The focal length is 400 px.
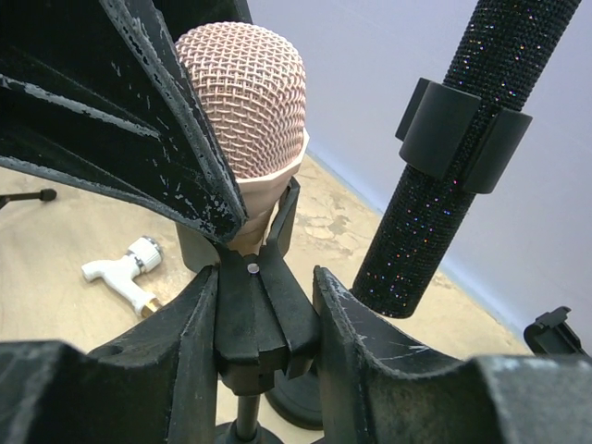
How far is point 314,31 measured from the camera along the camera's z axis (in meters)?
0.683

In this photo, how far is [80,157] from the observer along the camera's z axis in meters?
0.107

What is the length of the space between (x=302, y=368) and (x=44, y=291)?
41.8 cm

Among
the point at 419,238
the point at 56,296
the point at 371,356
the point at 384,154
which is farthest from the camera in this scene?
the point at 384,154

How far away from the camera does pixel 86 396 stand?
3.9 centimetres

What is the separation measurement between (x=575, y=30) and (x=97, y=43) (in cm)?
49.4

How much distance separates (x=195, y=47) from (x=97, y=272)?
402 mm

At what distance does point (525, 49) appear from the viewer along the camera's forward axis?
17.3 cm

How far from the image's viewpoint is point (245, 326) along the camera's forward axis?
118mm

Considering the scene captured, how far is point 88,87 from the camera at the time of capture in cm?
9.5

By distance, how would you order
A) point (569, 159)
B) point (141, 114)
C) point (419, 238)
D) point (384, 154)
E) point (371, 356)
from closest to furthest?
point (371, 356)
point (141, 114)
point (419, 238)
point (569, 159)
point (384, 154)

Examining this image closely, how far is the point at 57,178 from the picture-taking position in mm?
103

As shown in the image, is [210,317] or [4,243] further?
[4,243]

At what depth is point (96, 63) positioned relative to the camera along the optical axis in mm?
92

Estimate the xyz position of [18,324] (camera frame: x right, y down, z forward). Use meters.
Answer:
(-0.286, 0.106, 0.394)

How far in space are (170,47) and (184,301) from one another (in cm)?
6.4

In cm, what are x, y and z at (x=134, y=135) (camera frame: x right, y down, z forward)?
(-4.2, -2.2, 10.2)

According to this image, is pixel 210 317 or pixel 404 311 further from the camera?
pixel 404 311

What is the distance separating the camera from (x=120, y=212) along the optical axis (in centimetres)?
53.6

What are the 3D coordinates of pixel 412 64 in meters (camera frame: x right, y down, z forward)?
(0.161, -0.220, 0.570)

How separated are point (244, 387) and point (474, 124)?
146mm

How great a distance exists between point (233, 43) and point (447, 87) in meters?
0.113
